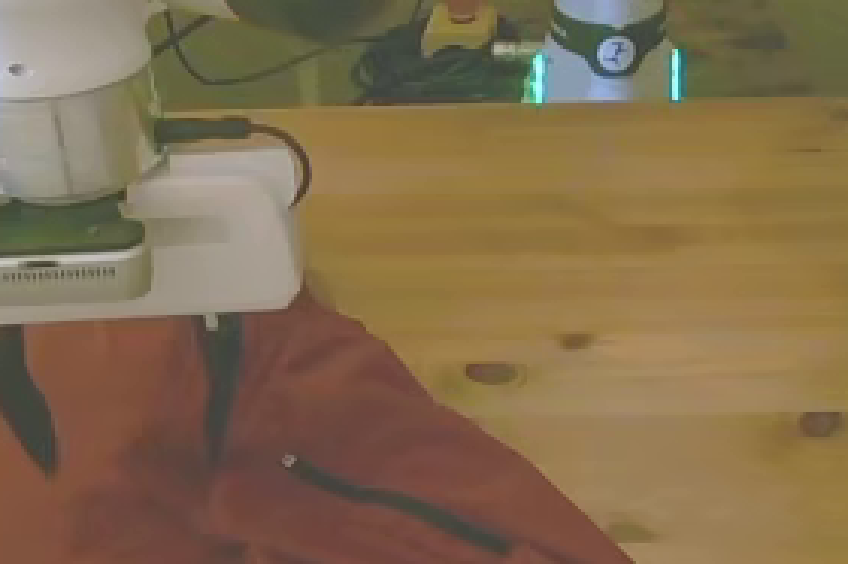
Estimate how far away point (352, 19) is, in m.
0.512
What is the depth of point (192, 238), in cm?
54.7
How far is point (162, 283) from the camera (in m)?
0.557
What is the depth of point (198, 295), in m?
0.560
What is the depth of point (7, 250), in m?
0.548
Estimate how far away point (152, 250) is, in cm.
54.9
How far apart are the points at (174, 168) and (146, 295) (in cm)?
6.7
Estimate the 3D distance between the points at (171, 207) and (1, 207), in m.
0.077
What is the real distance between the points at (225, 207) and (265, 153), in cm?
3.1
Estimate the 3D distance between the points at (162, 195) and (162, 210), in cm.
1.0
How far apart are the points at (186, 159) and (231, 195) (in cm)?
2.8
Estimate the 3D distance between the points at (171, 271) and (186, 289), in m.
0.012
